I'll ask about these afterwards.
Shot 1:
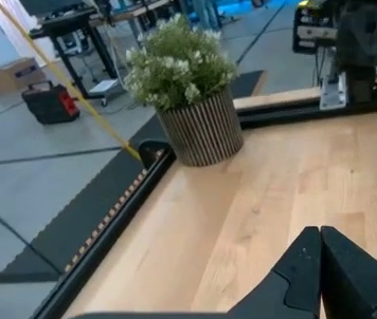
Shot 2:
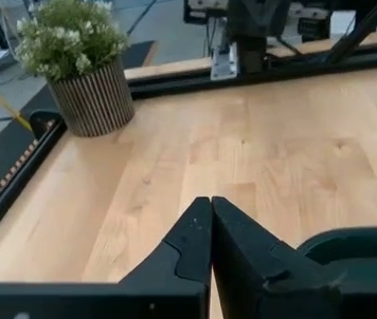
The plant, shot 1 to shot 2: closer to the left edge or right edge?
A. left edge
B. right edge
A
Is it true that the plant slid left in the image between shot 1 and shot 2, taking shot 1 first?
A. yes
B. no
A
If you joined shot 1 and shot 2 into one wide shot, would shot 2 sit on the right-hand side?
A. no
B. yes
B
